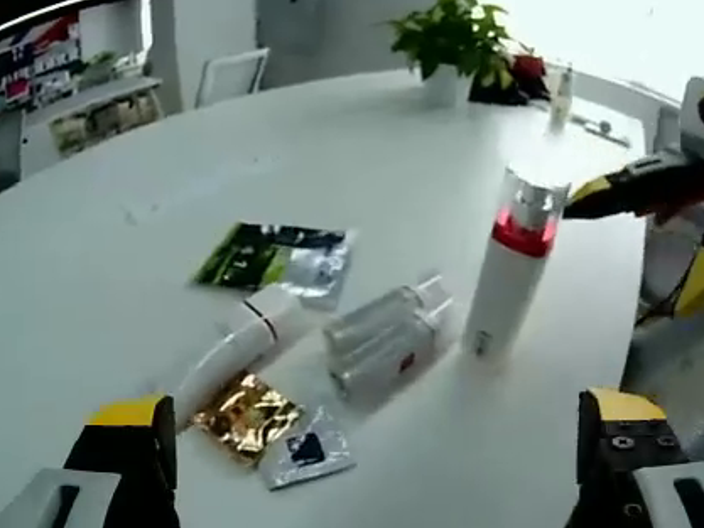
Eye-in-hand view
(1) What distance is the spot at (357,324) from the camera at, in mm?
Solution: I'd say 272 mm.
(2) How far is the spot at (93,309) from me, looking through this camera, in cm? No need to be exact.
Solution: The spot at (93,309) sits about 31 cm away.
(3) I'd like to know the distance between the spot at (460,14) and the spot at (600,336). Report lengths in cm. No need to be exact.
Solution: 90 cm
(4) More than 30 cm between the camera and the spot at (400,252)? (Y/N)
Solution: Y
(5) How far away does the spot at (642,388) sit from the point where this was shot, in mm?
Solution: The camera is 226 mm from the spot at (642,388).
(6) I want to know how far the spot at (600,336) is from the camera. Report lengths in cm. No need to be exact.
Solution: Around 28 cm.
